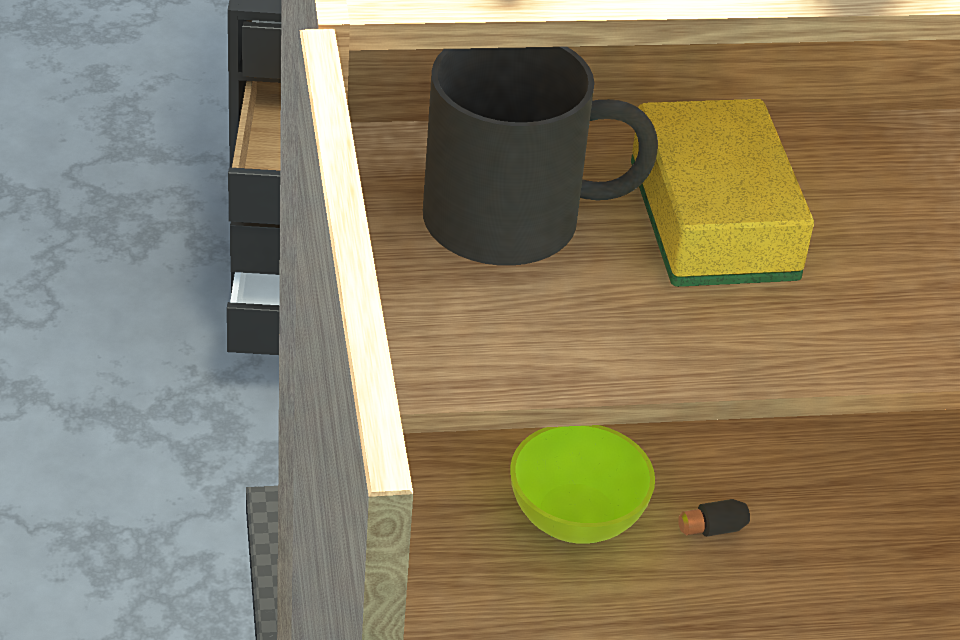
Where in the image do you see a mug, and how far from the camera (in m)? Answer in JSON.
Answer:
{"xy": [517, 166], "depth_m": 1.052}

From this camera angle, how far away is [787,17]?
0.882m

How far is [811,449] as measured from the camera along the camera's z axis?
4.352 ft

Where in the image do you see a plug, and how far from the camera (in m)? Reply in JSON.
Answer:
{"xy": [715, 518], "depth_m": 1.253}

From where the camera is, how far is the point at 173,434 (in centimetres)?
289.3

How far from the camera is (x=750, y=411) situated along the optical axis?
103.8 cm

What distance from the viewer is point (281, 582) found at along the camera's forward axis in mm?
1367

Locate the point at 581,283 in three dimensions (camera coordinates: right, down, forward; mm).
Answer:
(52, -19, 1089)

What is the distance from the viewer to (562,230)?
109.8 centimetres

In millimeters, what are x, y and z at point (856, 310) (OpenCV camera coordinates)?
(192, -5, 1087)

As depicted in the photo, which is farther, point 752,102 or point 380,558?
point 752,102

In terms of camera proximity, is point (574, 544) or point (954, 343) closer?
point (954, 343)

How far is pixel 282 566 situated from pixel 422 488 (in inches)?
4.91

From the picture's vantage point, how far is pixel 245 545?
2752 mm

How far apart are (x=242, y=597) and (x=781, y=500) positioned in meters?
1.495

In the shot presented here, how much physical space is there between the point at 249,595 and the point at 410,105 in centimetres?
160.5

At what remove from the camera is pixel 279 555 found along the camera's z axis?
54.41 inches

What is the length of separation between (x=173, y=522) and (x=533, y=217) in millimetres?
1777
